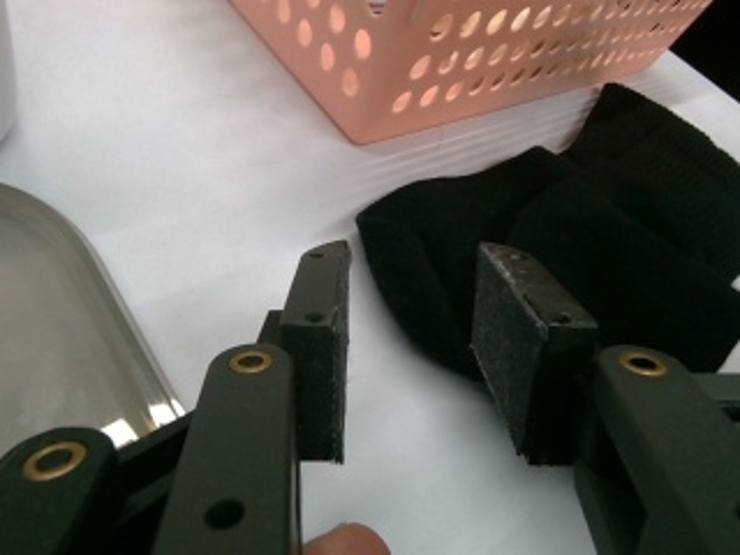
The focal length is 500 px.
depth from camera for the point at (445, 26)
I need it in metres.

About 0.16 metres.

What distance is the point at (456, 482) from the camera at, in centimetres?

About 14 centimetres.

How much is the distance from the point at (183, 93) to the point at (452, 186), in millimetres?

About 106 millimetres.

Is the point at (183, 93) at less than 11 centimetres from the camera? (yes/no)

No.

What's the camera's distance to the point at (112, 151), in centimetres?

About 16 centimetres.

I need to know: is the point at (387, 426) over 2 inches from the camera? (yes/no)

Yes.

